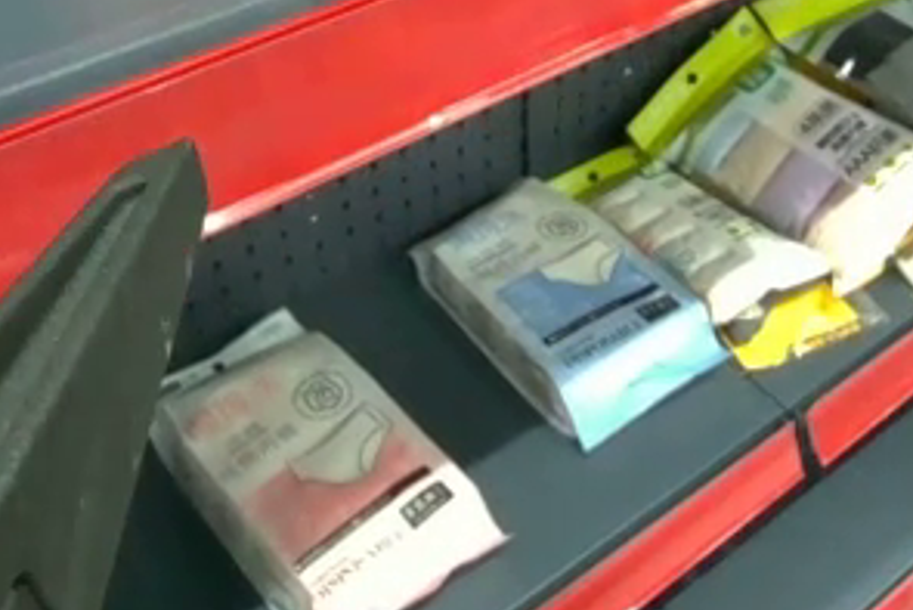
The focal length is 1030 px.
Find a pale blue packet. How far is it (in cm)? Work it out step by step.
Pixel: (580, 317)
Edge pixels: (502, 372), (631, 243)
Size in pixels = sqrt((631 - 502)^2 + (372 - 243)^2) = 182 px
Real size: about 13.1 cm
Distance from the camera = focal length * real size / size in pixels = 1030 * 13.1 / 182 = 74.1 cm
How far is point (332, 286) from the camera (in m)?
0.78
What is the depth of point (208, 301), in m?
0.74
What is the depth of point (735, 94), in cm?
82.9
